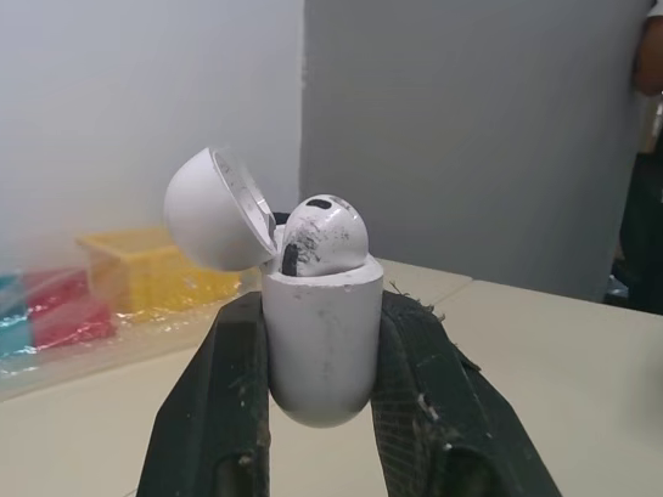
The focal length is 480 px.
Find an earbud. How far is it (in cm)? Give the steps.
Position in the image: (326, 235)
Opposite edges: (284, 235), (366, 235)
Apparent size = 366 - 284 = 82 px
True size: about 1.3 cm
Depth = focal length * true size / apparent size = 480 * 1.3 / 82 = 7.6 cm
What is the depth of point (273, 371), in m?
0.081
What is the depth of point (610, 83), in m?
0.841
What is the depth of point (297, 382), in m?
0.077
